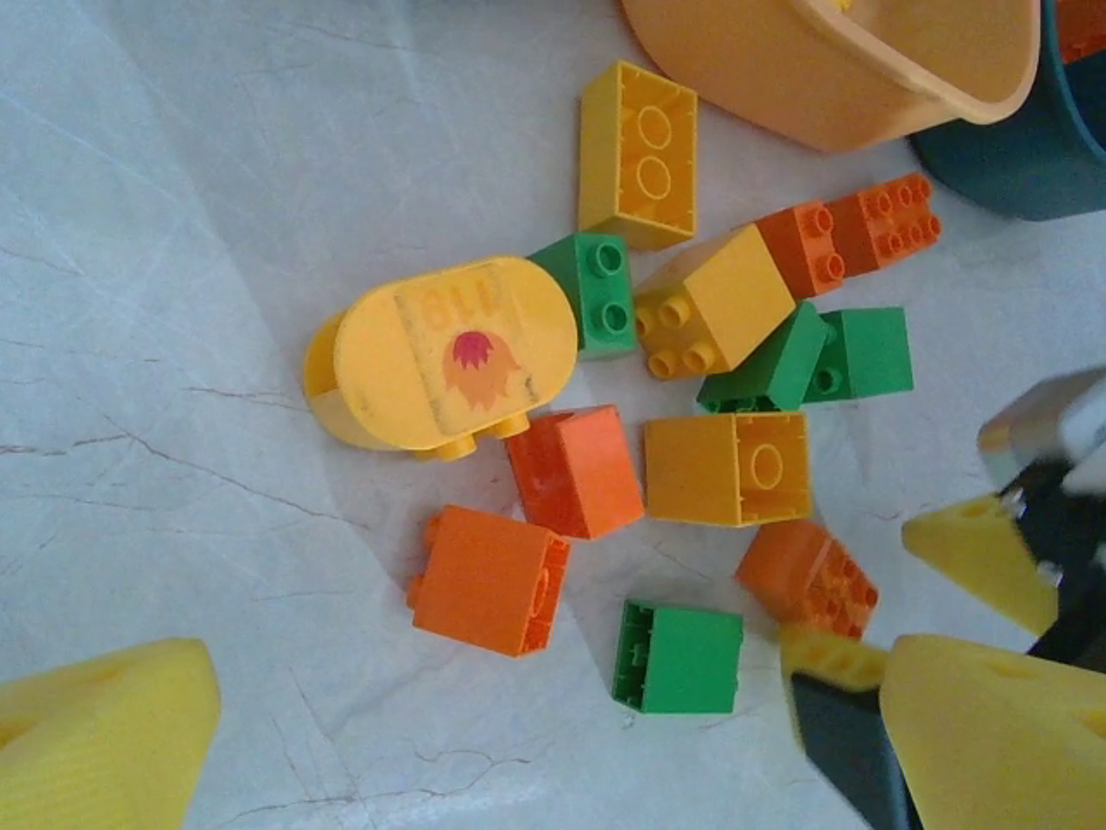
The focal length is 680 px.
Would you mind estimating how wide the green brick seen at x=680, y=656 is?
4.2 cm.
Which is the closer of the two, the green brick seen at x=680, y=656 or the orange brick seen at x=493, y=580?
The orange brick.
